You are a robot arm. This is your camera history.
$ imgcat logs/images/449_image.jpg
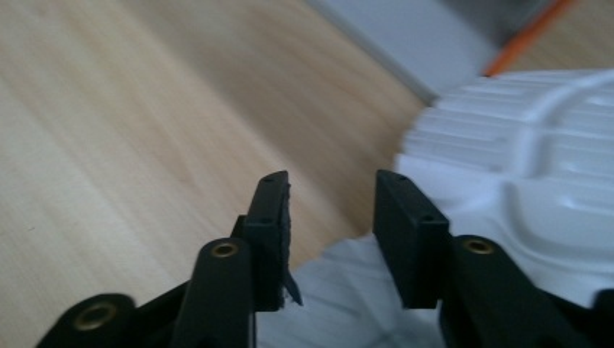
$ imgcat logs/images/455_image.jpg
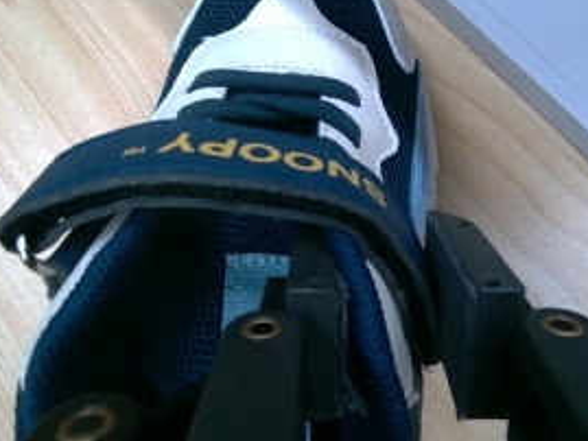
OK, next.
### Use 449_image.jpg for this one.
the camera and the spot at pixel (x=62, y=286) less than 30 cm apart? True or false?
True.

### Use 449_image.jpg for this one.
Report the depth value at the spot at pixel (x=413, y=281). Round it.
Approximately 7 cm.

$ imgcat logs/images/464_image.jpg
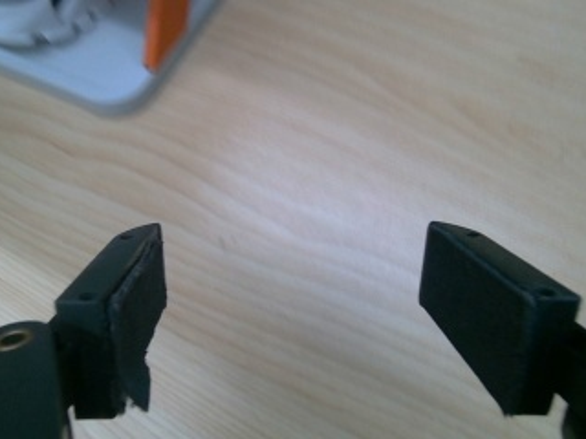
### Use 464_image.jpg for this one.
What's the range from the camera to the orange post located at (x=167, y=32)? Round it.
Approximately 21 cm.

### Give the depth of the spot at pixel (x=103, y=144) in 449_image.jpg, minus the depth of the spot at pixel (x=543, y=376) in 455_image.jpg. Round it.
12 cm.

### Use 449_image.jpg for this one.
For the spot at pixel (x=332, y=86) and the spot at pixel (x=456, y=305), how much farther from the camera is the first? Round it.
Approximately 13 cm.

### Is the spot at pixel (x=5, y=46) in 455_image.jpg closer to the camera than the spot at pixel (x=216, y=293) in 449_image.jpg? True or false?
False.

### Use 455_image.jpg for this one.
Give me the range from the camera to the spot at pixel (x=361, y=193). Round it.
Approximately 8 cm.

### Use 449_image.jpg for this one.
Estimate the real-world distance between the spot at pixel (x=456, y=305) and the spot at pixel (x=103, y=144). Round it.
Approximately 19 cm.

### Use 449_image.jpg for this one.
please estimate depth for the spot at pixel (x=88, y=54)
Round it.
Approximately 19 cm.

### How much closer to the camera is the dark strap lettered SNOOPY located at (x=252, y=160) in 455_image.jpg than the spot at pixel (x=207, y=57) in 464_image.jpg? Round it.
16 cm.

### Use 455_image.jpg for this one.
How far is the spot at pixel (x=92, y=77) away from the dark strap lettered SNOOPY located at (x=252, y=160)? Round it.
Approximately 14 cm.

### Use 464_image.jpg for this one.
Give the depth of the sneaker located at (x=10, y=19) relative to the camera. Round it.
Approximately 21 cm.

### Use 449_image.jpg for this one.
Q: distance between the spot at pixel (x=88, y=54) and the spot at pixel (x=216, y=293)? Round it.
Approximately 20 cm.

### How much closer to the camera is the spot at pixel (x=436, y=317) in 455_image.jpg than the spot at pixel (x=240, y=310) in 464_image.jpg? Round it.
9 cm.

